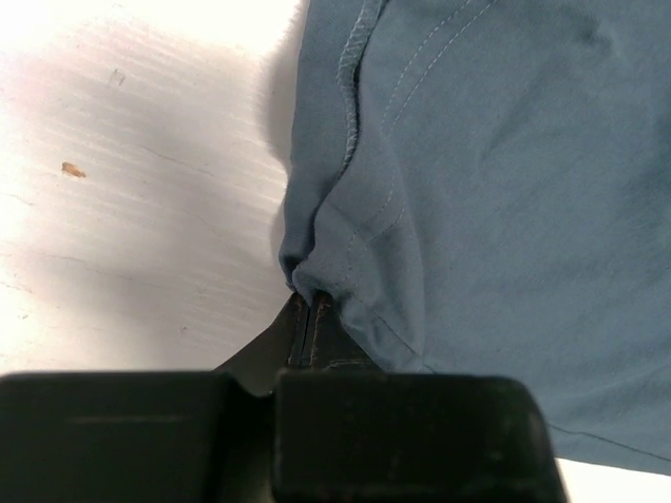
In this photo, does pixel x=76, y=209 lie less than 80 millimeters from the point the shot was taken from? no
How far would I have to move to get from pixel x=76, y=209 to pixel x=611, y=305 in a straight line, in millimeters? My estimate is 203 millimeters.
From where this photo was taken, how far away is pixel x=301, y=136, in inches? Maybe 4.8 inches.
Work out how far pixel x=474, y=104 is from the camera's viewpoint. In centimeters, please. Looks like 12.9 centimeters.
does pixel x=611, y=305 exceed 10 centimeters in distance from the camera yes
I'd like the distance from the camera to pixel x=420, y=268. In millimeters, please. 150 millimeters from the camera.
